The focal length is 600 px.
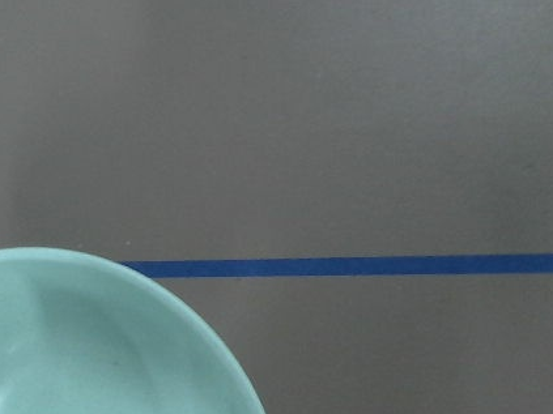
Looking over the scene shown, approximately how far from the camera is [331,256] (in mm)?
341

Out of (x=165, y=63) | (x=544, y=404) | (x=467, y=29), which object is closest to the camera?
(x=544, y=404)

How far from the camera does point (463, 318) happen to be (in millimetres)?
328

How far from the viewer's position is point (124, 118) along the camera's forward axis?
1.217 ft

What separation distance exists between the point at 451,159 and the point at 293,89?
9.7 centimetres

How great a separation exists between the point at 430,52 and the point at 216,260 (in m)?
0.170

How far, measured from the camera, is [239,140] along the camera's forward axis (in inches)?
14.09

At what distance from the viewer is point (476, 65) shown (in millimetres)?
342

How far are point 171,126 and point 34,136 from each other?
0.308ft

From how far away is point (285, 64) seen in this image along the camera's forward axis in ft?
1.167

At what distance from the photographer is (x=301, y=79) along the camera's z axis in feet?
1.161

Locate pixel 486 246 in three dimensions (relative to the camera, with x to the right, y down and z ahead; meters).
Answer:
(0.111, 0.020, 0.330)

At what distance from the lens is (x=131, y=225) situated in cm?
36.1

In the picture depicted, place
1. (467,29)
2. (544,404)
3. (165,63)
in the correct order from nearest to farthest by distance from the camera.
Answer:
1. (544,404)
2. (467,29)
3. (165,63)

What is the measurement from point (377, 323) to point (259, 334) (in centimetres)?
6.5

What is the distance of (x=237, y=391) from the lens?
18.2cm

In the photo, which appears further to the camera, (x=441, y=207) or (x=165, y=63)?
(x=165, y=63)

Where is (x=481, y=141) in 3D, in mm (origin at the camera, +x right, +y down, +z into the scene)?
(111, -36, 337)

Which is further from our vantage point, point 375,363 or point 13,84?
point 13,84

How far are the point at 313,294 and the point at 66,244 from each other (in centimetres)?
15.2

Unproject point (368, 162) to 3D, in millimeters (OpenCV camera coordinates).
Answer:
(51, -25, 345)

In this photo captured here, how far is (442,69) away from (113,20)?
20.4cm
